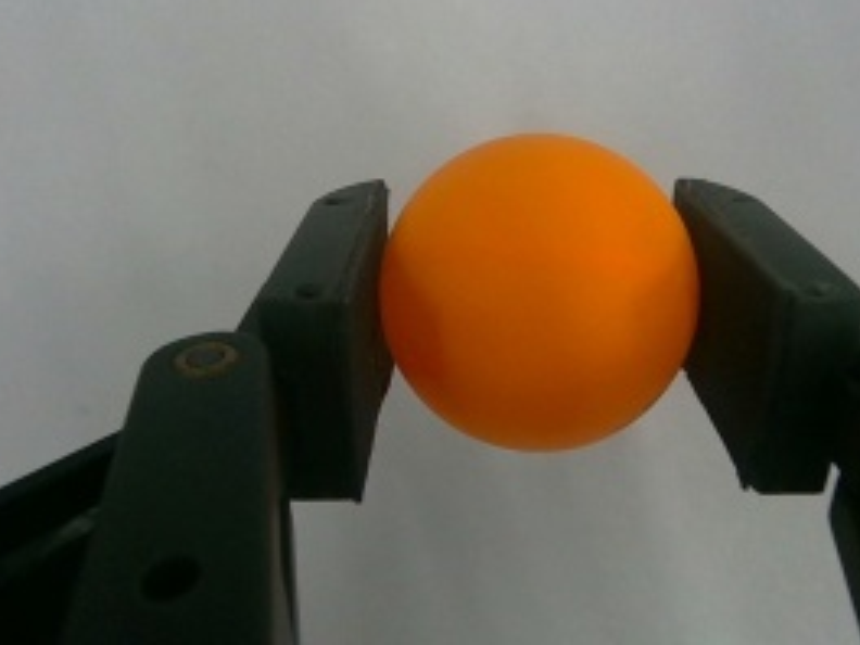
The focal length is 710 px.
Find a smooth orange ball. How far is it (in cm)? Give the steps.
Pixel: (535, 265)
Edges: (382, 291), (695, 291)
Size in pixels = 695 - 382 = 313 px
Actual size ≈ 4.2 cm
Distance = focal length * actual size / size in pixels = 710 * 4.2 / 313 = 9.5 cm
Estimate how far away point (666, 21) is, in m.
0.150
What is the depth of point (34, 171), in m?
0.156
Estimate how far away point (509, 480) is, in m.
0.154
